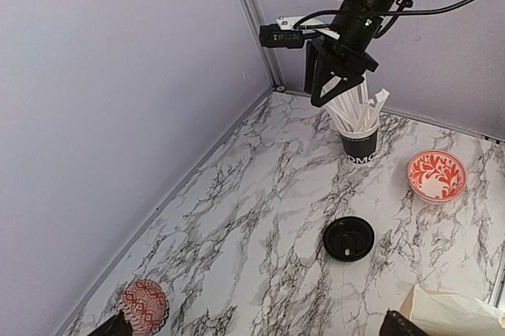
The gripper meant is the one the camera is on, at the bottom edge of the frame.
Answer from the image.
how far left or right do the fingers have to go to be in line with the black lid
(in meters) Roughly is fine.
Right 0.17 meters.

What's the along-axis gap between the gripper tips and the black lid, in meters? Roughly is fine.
0.35 meters.

